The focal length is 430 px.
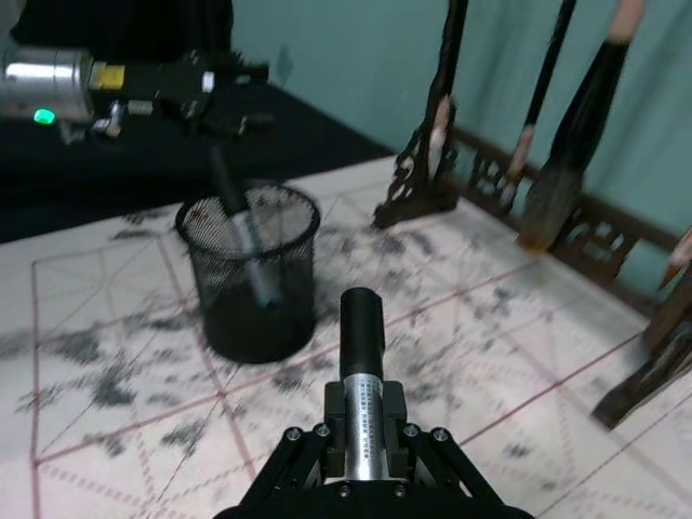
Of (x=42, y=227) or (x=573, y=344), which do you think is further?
(x=42, y=227)

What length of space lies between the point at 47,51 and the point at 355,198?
0.998ft

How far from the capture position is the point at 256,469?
0.234 meters

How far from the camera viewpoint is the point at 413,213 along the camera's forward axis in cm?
44.3

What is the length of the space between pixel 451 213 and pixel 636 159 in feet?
0.563

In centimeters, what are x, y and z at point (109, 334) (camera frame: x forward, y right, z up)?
(30.6, -16.9, -5.4)

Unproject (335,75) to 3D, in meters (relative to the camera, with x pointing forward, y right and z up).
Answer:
(0.677, -0.012, 0.294)

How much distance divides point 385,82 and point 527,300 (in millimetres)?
376

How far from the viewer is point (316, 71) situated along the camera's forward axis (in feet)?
2.347

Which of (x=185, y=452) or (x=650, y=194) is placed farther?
(x=650, y=194)

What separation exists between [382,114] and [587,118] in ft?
1.292

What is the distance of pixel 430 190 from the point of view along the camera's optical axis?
0.436 metres

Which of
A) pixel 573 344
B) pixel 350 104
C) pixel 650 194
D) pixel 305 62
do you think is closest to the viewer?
pixel 573 344

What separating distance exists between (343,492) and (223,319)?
18.0 cm

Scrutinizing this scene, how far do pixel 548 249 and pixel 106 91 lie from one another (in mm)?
372

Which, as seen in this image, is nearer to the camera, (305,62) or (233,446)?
(233,446)

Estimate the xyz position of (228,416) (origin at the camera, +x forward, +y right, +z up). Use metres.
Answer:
(0.258, -0.070, -0.096)

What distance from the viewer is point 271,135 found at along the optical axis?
0.620 meters

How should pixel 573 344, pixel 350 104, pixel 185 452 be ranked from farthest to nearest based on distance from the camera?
pixel 350 104
pixel 573 344
pixel 185 452

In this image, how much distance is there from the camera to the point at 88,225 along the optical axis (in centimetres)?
41.6

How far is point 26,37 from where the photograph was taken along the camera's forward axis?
2.456 ft

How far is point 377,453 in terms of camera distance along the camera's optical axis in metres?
0.145

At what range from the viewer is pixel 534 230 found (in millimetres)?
297
